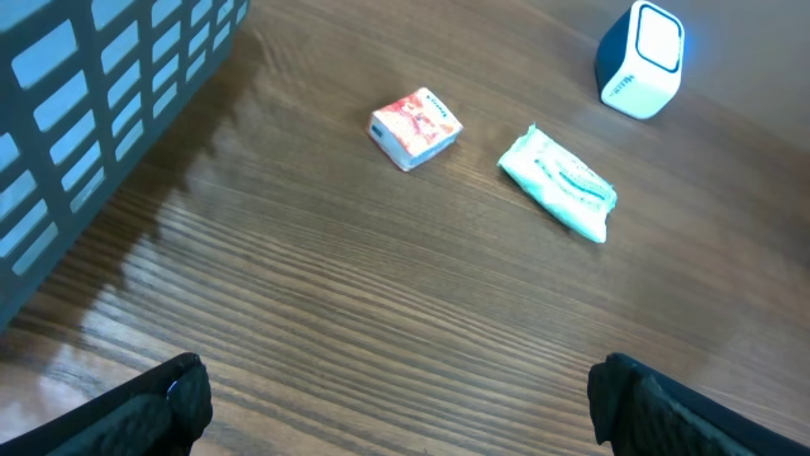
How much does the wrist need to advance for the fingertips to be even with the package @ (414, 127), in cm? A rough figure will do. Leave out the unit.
28

